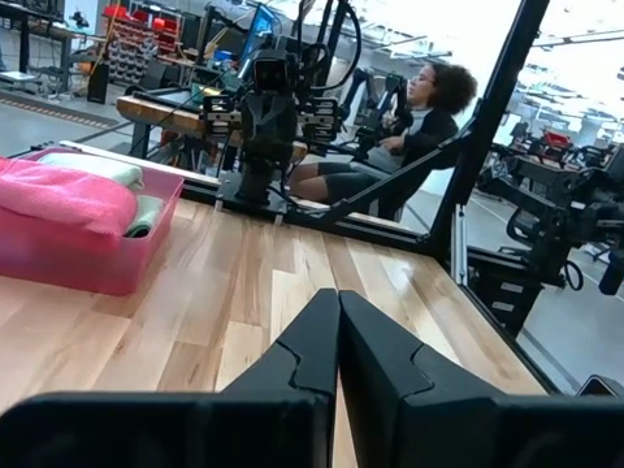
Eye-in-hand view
Which one is closer to the lens, the surface at (542, 82) or the surface at (105, 104), in this image? Reply in plain English. Answer: The surface at (542, 82) is closer.
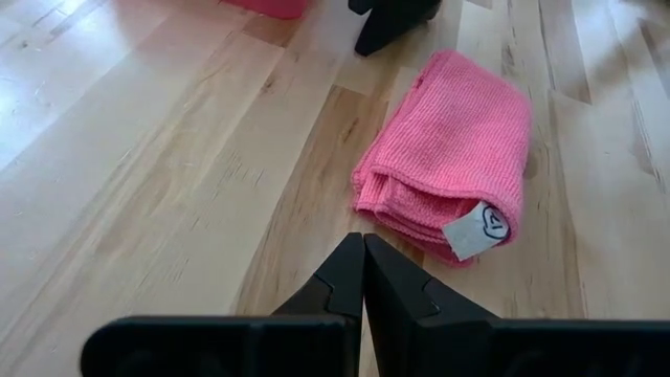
Which one is closer to the lens, the surface at (398, 92) or the surface at (355, 191), in this image? Reply in plain English. Answer: The surface at (355, 191) is closer.
